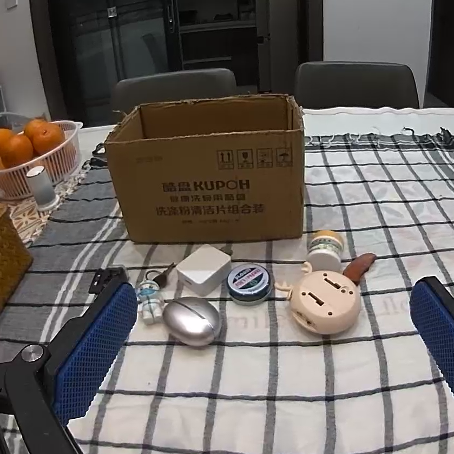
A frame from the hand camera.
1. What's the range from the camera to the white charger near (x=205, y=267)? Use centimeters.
roughly 35.7cm
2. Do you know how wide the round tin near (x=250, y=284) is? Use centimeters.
roughly 4.9cm
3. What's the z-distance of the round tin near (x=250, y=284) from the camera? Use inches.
roughly 13.4in
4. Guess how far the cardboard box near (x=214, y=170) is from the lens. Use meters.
roughly 0.359m
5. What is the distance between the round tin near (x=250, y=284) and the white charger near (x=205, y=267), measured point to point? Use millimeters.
roughly 55mm
